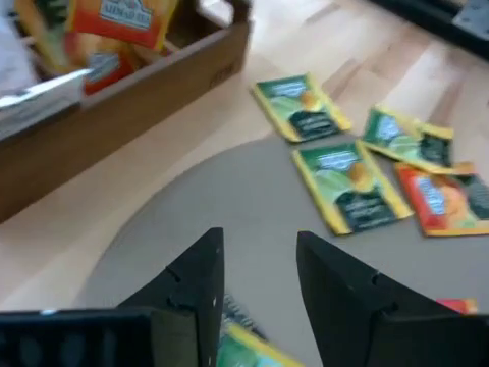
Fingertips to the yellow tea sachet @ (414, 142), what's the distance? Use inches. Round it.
9 in
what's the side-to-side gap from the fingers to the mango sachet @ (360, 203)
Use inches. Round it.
Right 3 in
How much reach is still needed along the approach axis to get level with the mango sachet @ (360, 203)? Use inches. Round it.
5 in
